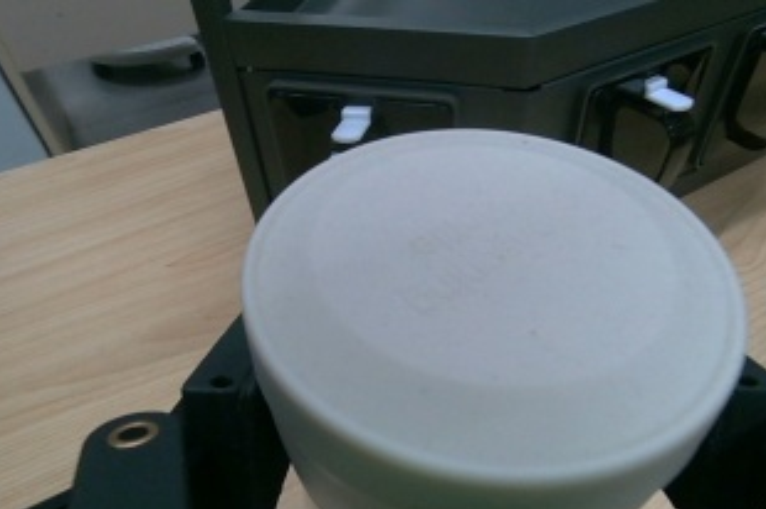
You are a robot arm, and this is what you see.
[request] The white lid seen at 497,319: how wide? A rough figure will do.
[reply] 6 centimetres
